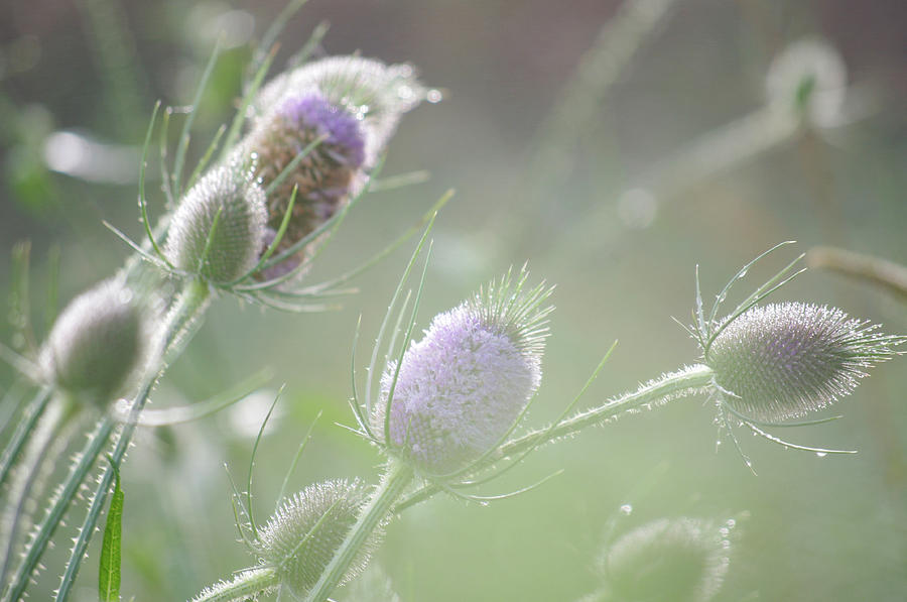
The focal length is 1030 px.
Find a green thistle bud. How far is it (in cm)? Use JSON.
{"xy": [97, 343], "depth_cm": 29.8}
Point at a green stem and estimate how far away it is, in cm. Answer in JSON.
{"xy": [588, 418], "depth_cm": 28.1}
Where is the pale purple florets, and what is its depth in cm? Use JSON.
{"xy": [458, 390], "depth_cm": 28.1}
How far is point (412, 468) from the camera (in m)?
0.288
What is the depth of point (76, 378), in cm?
29.7
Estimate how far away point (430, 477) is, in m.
0.286
